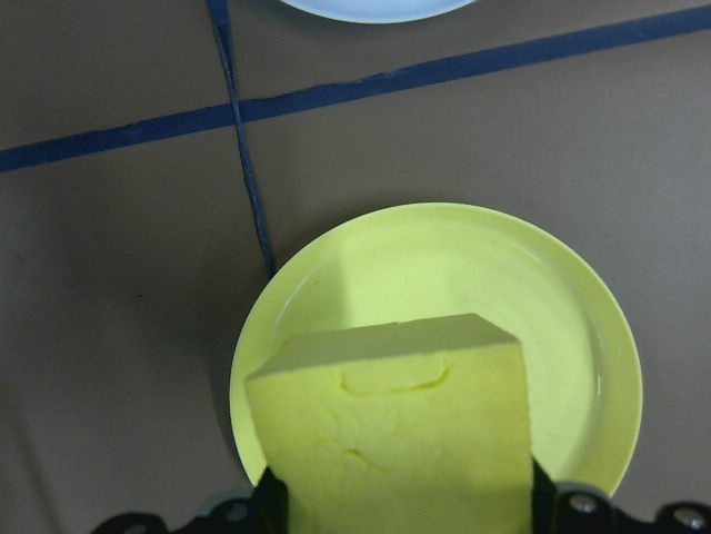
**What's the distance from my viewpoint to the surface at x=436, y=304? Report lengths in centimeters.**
24.4 cm

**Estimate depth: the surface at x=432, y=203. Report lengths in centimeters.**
22.9 cm

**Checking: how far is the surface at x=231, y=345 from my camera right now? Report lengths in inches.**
10.1 in

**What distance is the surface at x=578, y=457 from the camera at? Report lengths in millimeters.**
252 mm

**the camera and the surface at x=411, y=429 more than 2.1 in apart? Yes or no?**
Yes

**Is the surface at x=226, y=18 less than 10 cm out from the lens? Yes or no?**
No

